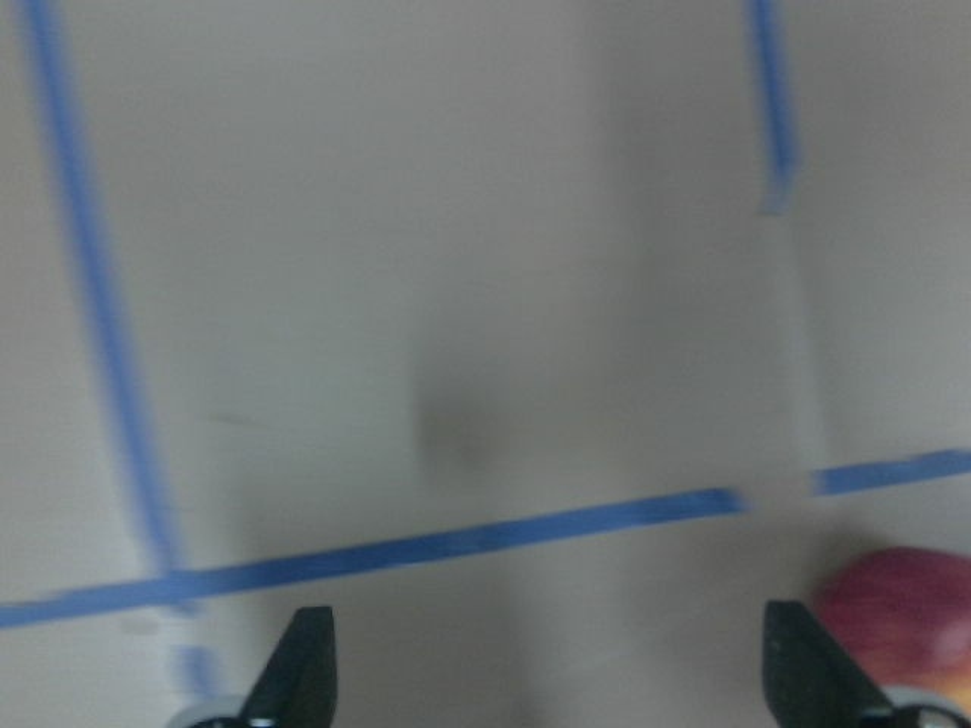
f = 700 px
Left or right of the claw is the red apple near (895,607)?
right

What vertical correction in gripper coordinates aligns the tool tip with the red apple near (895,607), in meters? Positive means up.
-0.036

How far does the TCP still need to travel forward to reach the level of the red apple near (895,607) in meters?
0.082

